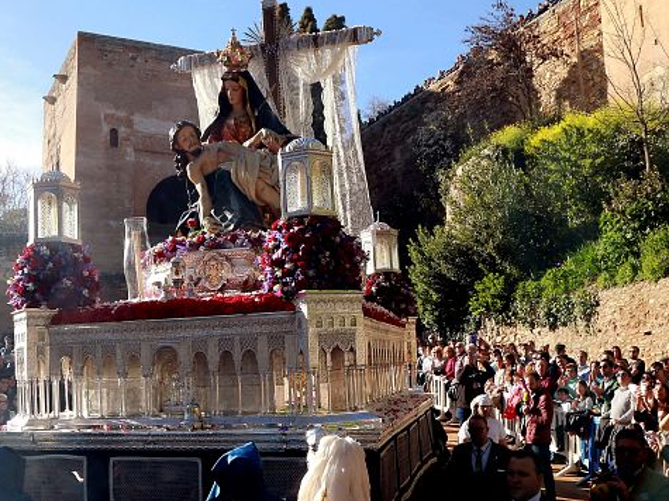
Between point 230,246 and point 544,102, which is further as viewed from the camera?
point 544,102

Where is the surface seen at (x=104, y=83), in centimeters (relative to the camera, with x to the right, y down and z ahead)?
(-770, -560, 2434)

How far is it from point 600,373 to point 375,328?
6810 mm

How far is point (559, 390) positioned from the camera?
13.2 metres

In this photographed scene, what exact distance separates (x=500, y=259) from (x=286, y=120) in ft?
45.9

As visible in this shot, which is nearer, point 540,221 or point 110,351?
point 110,351

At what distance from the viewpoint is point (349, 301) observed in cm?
656

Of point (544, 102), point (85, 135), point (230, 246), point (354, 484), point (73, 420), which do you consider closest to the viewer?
point (354, 484)

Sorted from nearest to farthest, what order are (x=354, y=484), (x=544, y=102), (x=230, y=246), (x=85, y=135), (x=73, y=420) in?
1. (x=354, y=484)
2. (x=73, y=420)
3. (x=230, y=246)
4. (x=85, y=135)
5. (x=544, y=102)

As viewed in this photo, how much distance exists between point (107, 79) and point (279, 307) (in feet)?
66.1

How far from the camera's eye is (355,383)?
676 cm

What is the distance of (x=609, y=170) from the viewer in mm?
24213

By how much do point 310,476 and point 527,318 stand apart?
824 inches

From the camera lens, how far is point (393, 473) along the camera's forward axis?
662 centimetres

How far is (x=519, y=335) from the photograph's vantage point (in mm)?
23563

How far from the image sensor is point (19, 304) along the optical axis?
7471mm

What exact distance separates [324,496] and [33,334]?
17.4ft

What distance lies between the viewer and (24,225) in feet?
153

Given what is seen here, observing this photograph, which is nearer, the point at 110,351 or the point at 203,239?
the point at 110,351

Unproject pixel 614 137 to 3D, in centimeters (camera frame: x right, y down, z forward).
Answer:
(888, -359, 2466)

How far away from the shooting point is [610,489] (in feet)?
15.6

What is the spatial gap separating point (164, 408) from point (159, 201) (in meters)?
18.9

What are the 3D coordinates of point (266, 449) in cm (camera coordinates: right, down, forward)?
(-52, 153, 556)
